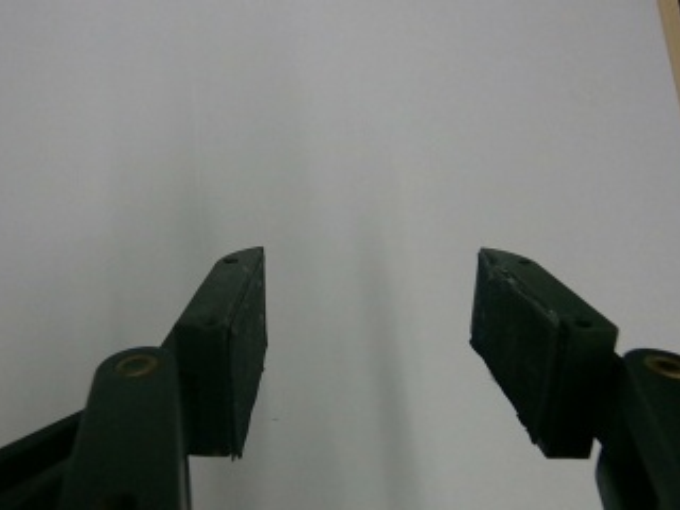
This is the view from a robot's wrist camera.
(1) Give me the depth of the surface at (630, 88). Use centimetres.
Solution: around 31.4 centimetres
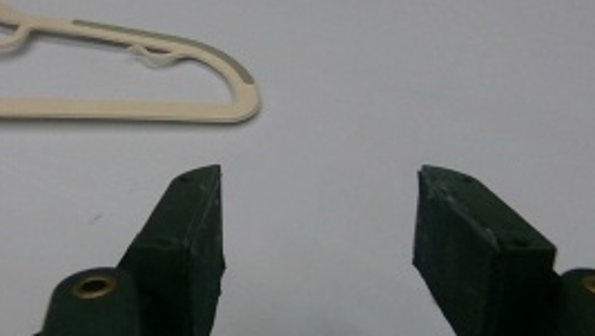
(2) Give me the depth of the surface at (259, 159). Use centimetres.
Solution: around 22.4 centimetres
